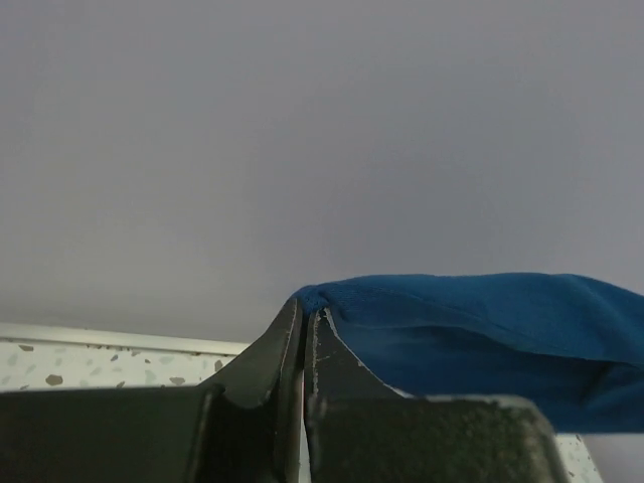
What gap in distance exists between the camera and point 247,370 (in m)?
0.082

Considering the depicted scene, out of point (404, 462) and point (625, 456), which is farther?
point (625, 456)

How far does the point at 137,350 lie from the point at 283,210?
0.317 m

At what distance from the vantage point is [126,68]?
301 mm

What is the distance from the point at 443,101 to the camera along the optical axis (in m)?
0.353

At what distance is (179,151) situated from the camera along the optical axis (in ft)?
1.182

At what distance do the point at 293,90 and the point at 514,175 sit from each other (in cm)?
26.3

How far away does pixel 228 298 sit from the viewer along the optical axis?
543 millimetres

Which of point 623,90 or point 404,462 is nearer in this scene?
point 404,462

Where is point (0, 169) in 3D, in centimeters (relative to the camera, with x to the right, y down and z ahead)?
(-29.9, -6.9, 35.3)

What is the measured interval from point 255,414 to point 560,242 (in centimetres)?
59.2

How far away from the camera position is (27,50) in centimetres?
28.4

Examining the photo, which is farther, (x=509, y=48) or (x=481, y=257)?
(x=481, y=257)

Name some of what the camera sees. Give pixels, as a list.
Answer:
- pinched blue cloth (463, 322)

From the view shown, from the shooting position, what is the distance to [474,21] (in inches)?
11.97

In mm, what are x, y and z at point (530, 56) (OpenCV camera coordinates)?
(173, -160, 331)

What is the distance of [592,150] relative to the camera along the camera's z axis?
1.369 ft

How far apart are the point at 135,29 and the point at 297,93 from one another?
0.418 ft
